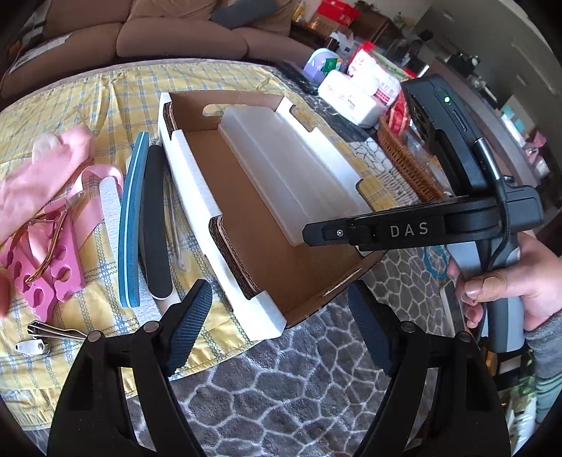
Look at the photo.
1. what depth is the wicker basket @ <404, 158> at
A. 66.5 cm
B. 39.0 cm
B.
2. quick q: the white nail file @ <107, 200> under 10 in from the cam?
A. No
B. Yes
B.
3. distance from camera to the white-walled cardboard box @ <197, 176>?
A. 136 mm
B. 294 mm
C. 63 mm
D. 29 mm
A.
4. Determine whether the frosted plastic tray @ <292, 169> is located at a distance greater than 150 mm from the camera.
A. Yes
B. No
A.
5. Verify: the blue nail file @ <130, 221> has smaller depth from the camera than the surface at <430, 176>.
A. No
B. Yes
B.
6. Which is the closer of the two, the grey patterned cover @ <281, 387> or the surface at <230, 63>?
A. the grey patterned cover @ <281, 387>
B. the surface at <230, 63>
A.
